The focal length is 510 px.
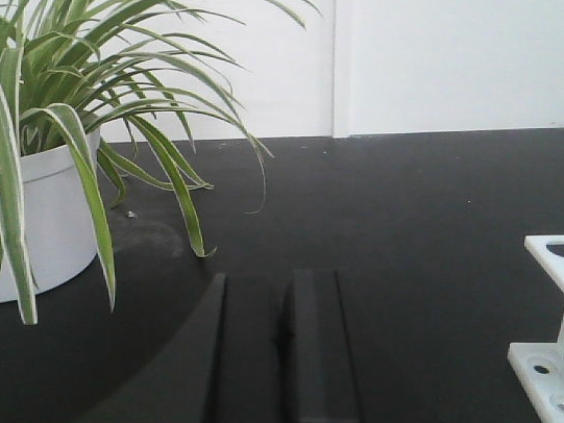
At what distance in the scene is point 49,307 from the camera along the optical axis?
0.43 m

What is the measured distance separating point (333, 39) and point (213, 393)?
770 mm

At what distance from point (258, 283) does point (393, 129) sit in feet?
2.57

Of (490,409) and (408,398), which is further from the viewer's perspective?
(490,409)

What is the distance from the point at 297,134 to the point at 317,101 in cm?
6.4

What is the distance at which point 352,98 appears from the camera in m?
0.83

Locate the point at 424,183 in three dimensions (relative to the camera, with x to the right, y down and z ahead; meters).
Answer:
(0.183, -0.036, 0.663)

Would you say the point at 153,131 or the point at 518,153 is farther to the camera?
the point at 518,153

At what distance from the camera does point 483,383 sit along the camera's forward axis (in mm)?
352

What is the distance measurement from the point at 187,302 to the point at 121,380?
9.3 centimetres

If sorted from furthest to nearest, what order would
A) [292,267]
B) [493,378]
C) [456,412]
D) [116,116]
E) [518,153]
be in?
[518,153] > [292,267] > [116,116] > [493,378] > [456,412]

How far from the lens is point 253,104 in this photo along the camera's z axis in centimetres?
82.4

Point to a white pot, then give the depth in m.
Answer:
(55, 226), 0.431 m

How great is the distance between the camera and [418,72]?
0.82m

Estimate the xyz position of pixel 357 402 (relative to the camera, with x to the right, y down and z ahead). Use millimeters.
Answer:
(11, 27, 77)

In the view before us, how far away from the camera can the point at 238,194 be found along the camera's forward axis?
0.64m

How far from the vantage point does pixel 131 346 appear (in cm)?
39.0

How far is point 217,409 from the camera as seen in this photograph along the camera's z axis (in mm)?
78
